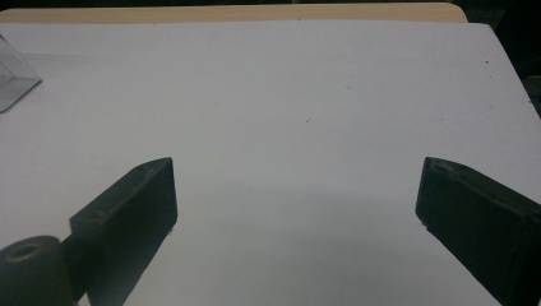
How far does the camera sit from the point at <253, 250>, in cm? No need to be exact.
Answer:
16
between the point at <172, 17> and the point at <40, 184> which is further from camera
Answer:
point at <172, 17>
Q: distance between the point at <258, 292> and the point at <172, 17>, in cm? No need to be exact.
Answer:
42
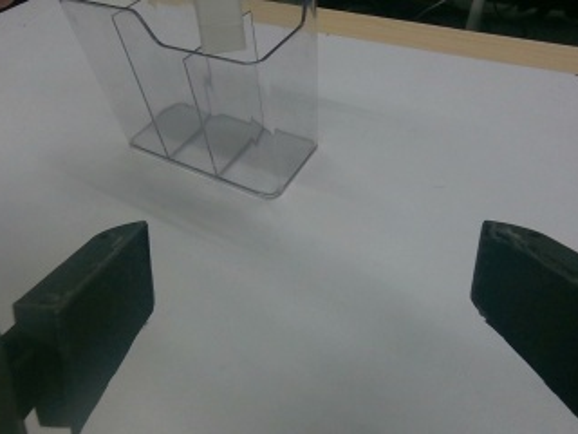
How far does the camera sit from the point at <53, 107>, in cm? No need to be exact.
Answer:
32
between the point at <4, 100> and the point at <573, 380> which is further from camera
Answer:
point at <4, 100>
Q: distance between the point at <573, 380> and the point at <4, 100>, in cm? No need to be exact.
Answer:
42
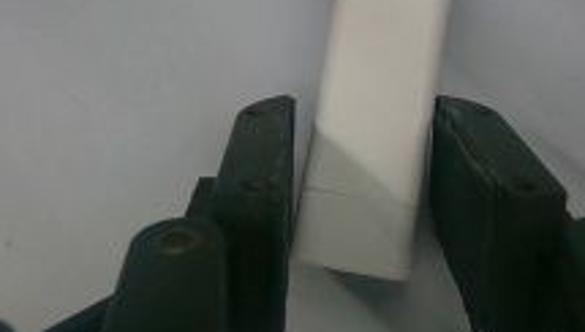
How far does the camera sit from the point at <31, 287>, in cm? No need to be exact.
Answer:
12
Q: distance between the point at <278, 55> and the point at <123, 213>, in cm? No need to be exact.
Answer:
4
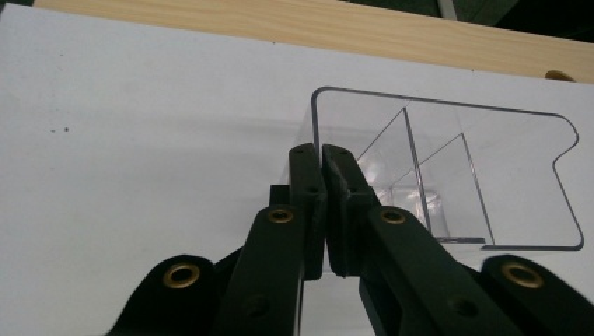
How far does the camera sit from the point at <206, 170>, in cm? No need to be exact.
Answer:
20
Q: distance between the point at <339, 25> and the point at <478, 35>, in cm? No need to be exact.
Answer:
18
